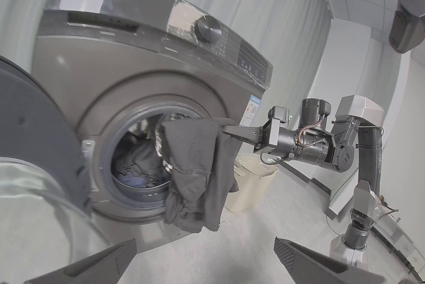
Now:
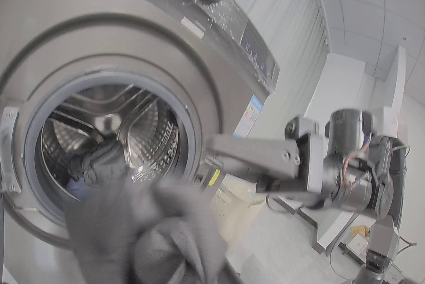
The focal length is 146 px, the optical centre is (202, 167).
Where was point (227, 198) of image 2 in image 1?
[241, 172]
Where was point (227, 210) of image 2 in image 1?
[241, 183]
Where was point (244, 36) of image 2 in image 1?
[239, 56]
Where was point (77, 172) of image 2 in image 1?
[123, 168]
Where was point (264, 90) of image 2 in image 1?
[260, 89]
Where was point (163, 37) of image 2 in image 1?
[182, 76]
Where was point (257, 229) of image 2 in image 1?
[272, 198]
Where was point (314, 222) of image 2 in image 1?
[328, 190]
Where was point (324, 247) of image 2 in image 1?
[336, 213]
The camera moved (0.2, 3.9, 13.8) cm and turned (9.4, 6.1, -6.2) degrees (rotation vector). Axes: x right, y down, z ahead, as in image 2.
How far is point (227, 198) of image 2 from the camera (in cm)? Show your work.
In image 1: (241, 172)
Lens distortion: small
With the camera's turn undone = (241, 172) rotated by (-9.4, -6.1, 6.2) degrees = (223, 199)
Shift in x = 223 − 227 = -4 px, too small to triangulate
Depth by eye ≈ 75.2 cm
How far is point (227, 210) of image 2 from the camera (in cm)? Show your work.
In image 1: (241, 183)
Lens distortion: small
With the camera's turn undone = (241, 183) rotated by (-9.4, -6.1, 6.2) degrees = (223, 211)
Shift in x = 223 − 227 = -4 px, too small to triangulate
Depth by eye ≈ 74.8 cm
